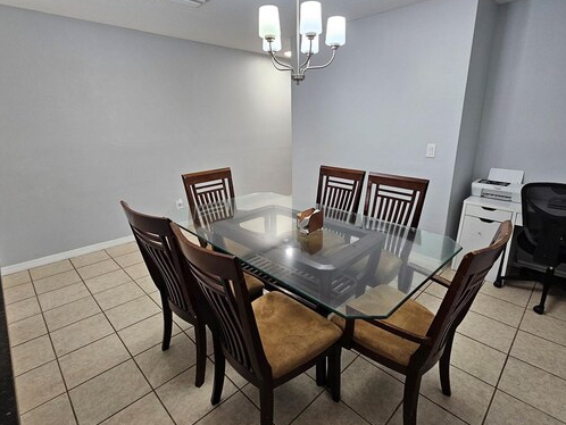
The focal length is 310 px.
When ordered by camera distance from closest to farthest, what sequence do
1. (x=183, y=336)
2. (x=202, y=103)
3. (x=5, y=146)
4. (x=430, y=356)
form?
(x=430, y=356) < (x=183, y=336) < (x=5, y=146) < (x=202, y=103)

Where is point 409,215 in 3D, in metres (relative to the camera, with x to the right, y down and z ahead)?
(0.93, 0.02, 2.23)

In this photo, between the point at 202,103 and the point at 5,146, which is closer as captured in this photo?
the point at 5,146

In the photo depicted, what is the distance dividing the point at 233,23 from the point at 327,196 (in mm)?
1977

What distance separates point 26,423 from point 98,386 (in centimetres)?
31

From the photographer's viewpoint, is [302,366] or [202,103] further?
[202,103]

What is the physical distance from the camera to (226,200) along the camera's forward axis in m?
2.85

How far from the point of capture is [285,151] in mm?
5200

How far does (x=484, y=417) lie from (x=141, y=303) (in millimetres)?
2389

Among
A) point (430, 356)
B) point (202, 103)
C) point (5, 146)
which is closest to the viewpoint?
point (430, 356)

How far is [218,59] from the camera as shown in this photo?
3979 mm

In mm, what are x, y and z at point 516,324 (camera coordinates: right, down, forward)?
(1690, 806, 2216)

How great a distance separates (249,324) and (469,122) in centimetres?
264

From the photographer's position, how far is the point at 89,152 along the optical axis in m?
3.21

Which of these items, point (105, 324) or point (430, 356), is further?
point (105, 324)

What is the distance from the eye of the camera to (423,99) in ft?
8.80

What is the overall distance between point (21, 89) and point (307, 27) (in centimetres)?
271

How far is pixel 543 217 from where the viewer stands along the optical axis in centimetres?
217

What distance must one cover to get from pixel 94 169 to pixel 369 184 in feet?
9.29

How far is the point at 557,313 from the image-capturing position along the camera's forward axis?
231 centimetres

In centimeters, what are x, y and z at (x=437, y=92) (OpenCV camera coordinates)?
(133, -104, 259)

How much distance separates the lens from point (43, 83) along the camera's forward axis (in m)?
2.83

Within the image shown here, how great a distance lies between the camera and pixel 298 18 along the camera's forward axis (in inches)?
66.2
